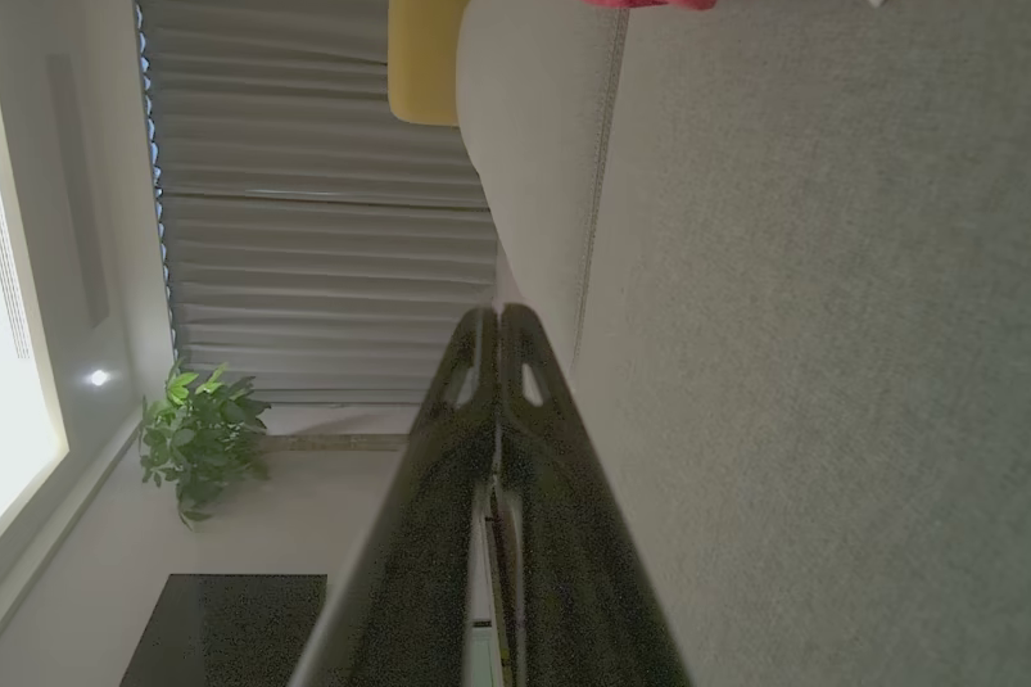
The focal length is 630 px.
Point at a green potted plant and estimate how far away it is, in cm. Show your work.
Location: (202, 437)
Edges: (141, 440), (260, 445)
Apparent size = √((260 - 141)² + (445 - 440)²) = 119 px
Physical size ≈ 62.7 cm
Distance = focal length × physical size / apparent size = 630 × 62.7 / 119 = 331.9 cm
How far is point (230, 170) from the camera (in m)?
3.736
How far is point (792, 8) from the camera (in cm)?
19.9
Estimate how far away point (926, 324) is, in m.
0.145
